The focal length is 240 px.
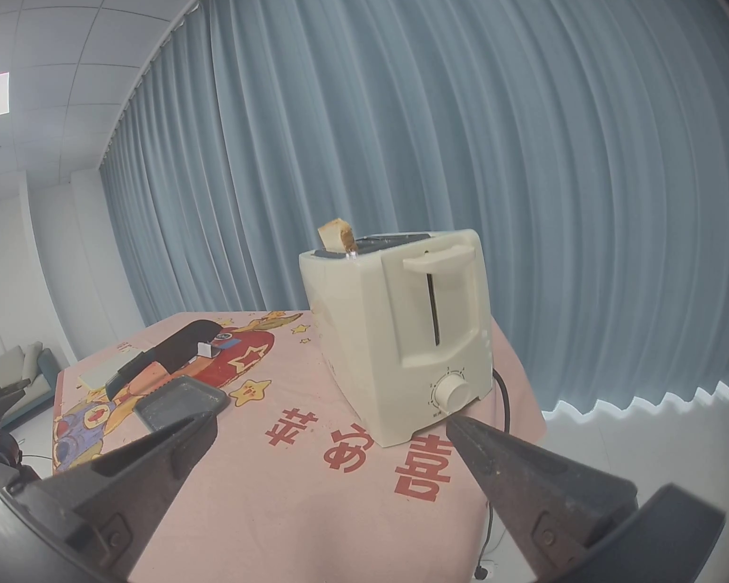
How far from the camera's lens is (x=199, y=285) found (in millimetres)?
1674

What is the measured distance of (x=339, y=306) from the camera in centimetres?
20.0

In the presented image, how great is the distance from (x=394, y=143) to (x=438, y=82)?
275mm

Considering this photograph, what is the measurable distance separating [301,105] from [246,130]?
1.241 ft

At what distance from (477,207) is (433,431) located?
82.3 centimetres

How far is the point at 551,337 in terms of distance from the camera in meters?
0.85

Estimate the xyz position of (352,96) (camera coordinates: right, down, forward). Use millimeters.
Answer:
(-28, -783, 830)

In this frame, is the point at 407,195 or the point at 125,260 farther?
the point at 125,260

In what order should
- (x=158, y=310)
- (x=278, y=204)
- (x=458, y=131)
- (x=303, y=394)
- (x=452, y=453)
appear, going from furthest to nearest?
1. (x=158, y=310)
2. (x=278, y=204)
3. (x=458, y=131)
4. (x=303, y=394)
5. (x=452, y=453)

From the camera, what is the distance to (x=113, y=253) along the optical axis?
2432 mm

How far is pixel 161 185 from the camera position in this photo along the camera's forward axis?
1.50 m

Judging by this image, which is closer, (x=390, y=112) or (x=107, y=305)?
(x=390, y=112)

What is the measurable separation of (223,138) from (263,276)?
82.8cm

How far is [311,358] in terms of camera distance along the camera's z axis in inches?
14.53

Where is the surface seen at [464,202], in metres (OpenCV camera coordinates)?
(0.357, -0.313, 0.820)

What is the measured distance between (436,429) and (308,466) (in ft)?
0.39

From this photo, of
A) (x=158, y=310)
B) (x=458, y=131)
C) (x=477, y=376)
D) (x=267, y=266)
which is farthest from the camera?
(x=158, y=310)

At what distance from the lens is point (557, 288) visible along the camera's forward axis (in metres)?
0.78

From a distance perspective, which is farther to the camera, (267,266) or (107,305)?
(107,305)

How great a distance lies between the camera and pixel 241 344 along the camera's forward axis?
0.46 m

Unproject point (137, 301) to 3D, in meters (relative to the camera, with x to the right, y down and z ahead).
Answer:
(-3.289, 0.132, 2.668)

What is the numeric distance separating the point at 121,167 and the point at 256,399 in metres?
3.40

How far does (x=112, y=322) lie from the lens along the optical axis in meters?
2.44
